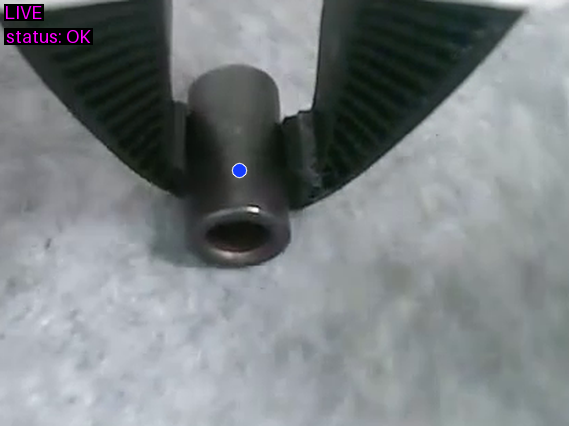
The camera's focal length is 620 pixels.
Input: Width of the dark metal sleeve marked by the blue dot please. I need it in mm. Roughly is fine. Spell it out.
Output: eighteen millimetres
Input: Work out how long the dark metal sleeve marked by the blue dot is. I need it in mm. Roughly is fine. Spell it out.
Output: forty millimetres
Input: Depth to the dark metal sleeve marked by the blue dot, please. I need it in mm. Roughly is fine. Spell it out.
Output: one hundred seven millimetres
